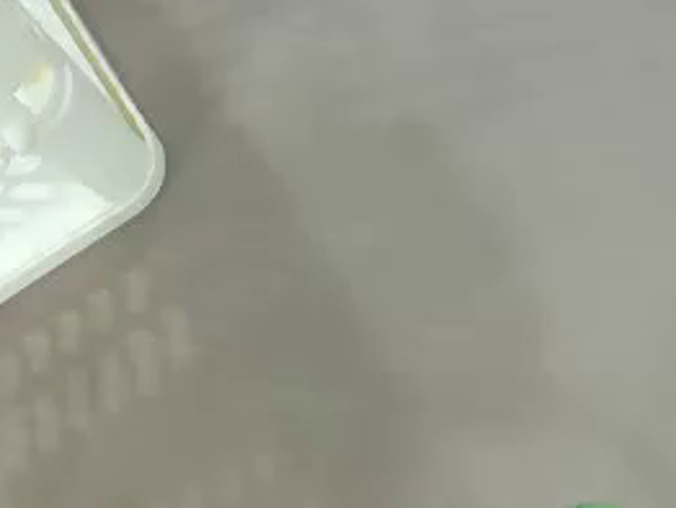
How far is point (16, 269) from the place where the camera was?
0.248 meters

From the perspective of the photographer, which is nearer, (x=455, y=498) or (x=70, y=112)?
(x=70, y=112)

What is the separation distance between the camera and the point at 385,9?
0.874 ft

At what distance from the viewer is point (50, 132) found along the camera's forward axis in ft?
0.618

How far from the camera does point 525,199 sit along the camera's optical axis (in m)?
0.256

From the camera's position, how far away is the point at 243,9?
26.9 centimetres

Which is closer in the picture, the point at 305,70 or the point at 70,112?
the point at 70,112

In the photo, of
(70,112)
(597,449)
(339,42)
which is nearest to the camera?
(70,112)

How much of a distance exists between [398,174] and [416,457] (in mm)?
78

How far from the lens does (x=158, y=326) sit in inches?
10.13

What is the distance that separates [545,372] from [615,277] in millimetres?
33

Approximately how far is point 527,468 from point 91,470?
0.121m

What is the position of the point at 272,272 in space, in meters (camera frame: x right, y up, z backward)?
(-0.018, -0.005, -0.258)

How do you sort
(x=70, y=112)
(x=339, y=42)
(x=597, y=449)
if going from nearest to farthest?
(x=70, y=112)
(x=597, y=449)
(x=339, y=42)

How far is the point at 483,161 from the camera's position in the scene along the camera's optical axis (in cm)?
25.8

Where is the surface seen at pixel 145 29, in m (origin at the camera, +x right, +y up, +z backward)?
(-0.056, 0.067, -0.270)

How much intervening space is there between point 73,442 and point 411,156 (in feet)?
0.410

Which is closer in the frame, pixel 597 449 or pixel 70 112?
pixel 70 112

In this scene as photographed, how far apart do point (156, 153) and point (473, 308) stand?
0.097m

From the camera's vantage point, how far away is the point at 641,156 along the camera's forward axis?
256mm

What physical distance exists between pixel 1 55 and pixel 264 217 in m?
0.115

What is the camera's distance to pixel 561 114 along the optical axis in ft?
0.850

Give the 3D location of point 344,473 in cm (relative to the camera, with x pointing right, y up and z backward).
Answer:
(0.2, -5.9, -24.9)
